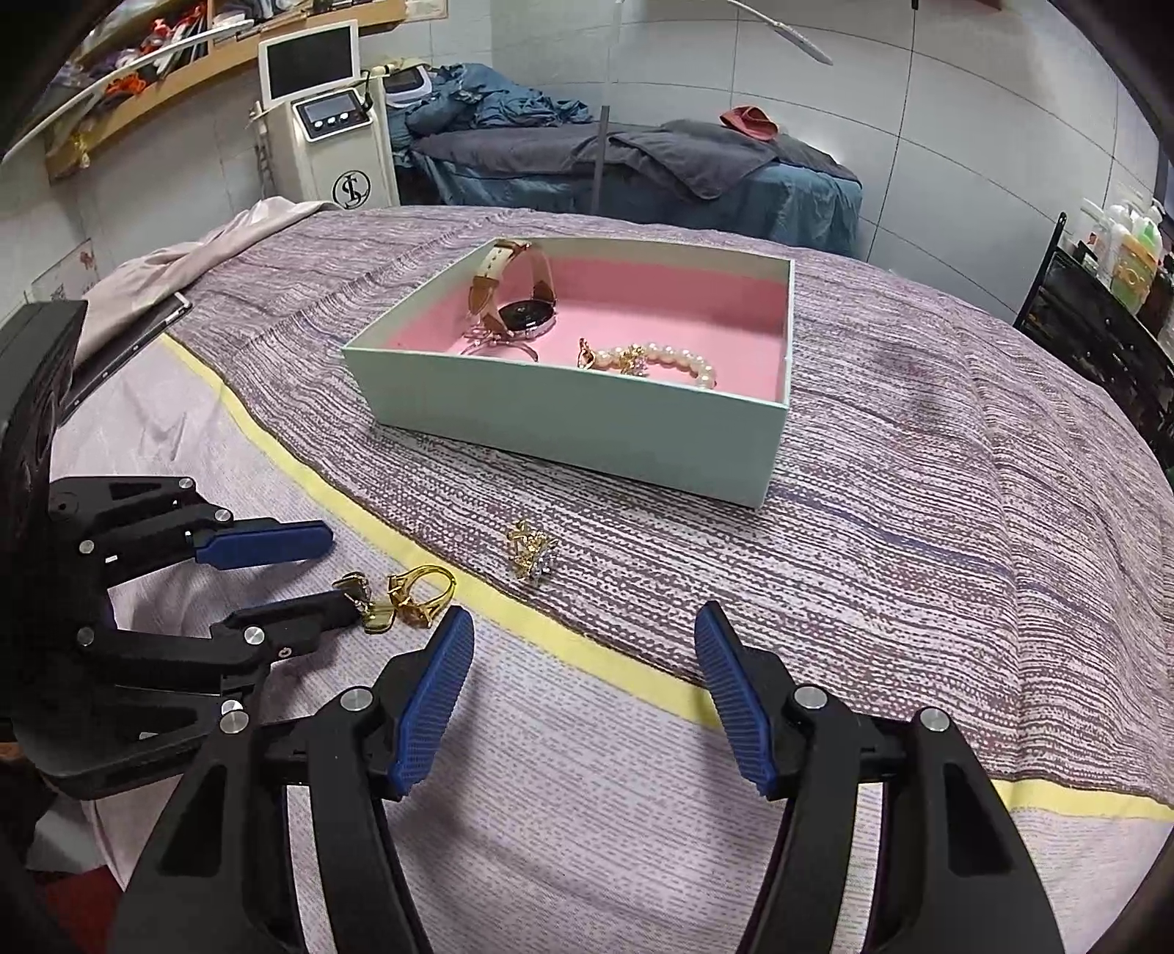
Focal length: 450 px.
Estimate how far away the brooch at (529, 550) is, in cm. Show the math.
True size ≈ 1.9 cm
Edges: (514, 577), (541, 531)
Apparent size = √((541 - 514)² + (577 - 531)²) = 53 px
Distance from the camera = focal length × true size / apparent size = 450 × 1.9 / 53 = 16.1 cm
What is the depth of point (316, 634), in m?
0.12
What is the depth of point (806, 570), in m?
0.15
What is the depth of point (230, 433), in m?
0.22
